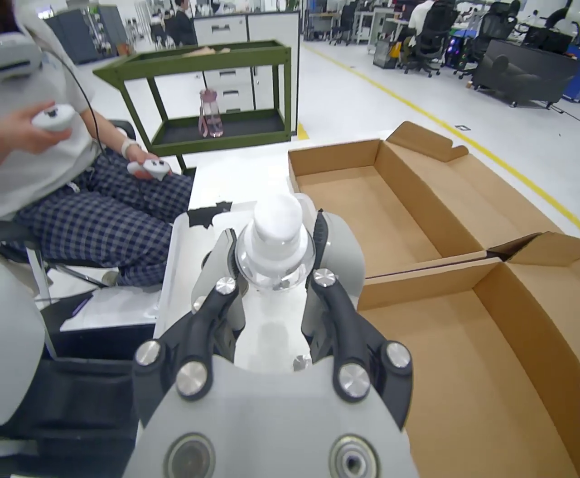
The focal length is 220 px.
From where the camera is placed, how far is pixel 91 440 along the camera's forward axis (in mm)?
438

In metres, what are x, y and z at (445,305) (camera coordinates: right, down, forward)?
(0.231, 0.103, 0.287)

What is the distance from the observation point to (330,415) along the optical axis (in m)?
0.05

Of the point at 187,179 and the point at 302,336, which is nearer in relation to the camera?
the point at 302,336

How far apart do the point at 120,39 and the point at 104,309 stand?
7.07 m

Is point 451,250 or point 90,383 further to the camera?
point 90,383

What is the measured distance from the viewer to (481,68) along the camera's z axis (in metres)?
2.71

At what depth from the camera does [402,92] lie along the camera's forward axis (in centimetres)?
277.4

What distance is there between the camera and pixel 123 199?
63.4cm

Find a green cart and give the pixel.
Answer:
(213, 90)

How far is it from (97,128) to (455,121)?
2960 mm

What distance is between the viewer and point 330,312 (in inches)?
3.10

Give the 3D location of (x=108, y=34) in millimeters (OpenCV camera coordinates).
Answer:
(-3952, -4592, 4587)

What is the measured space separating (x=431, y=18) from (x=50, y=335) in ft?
17.06

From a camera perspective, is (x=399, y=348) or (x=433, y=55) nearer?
(x=399, y=348)

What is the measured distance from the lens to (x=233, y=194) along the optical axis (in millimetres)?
492

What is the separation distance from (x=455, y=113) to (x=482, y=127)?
1.280 ft

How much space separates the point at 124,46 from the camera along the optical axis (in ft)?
15.65
